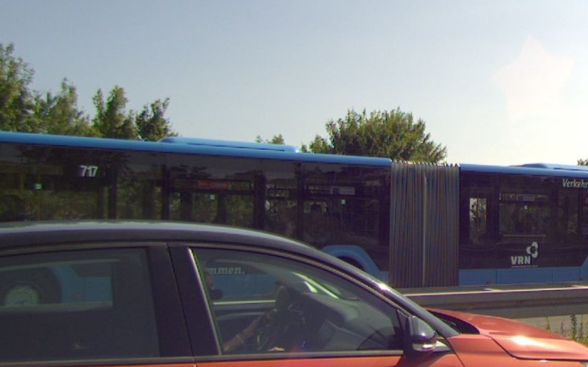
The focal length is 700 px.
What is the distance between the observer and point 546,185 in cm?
1501

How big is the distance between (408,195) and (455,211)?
46.1 inches

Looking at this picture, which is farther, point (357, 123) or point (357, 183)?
point (357, 123)

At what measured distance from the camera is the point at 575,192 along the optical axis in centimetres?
1768

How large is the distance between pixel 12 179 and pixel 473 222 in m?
8.31

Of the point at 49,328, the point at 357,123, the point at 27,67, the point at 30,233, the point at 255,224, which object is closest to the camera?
the point at 49,328

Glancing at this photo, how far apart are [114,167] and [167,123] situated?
1810 cm

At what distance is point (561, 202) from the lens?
49.5 ft

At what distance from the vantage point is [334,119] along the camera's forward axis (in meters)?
39.8

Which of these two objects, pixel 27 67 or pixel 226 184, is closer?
pixel 226 184

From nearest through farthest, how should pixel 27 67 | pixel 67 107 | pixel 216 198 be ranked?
pixel 216 198
pixel 27 67
pixel 67 107

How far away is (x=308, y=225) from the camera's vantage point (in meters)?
15.5

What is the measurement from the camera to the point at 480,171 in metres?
14.4

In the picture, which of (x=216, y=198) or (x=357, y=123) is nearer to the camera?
(x=216, y=198)

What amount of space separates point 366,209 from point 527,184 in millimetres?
3671

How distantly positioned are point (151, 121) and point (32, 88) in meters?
4.32

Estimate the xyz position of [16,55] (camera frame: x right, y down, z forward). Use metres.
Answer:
(-9.05, -4.09, 26.37)

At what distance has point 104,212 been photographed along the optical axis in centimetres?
1246

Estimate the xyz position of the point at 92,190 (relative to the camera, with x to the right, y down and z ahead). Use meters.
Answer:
(-3.68, 0.16, 14.43)

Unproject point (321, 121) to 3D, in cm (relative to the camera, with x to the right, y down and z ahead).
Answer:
(168, -337, 4035)

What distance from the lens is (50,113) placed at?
87.9ft

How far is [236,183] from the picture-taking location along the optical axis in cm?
1541

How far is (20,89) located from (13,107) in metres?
0.61
